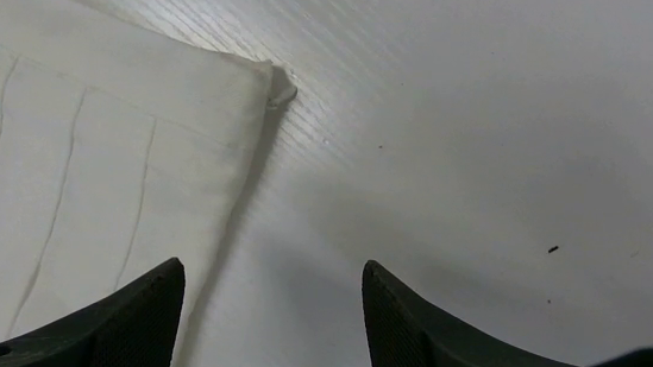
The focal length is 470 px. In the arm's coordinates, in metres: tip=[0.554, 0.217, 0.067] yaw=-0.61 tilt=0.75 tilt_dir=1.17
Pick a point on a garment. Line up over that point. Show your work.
Garment: at (42, 165)
Spot straight below the gripper: (297, 241)
Gap right in the picture ≈ -0.117 m
Gap up in the picture ≈ 0.030 m
Picture right, in the arm's axes = (cos(yaw), sin(yaw)) = (cos(-0.61), sin(-0.61)) = (0.820, -0.573)
Picture up, in the arm's axes = (-sin(yaw), cos(yaw)) = (0.573, 0.820)
Move = gap right * picture right + gap up * picture up = -0.117 * (0.820, -0.573) + 0.030 * (0.573, 0.820) = (-0.079, 0.092) m
Target = tip + move = (0.554, 0.217) + (-0.079, 0.092) = (0.475, 0.309) m
Distance to move = sqrt((-0.079)^2 + 0.092^2) = 0.121 m
Lined up before moving (within 0.02 m)? 0.121 >= 0.02, so no
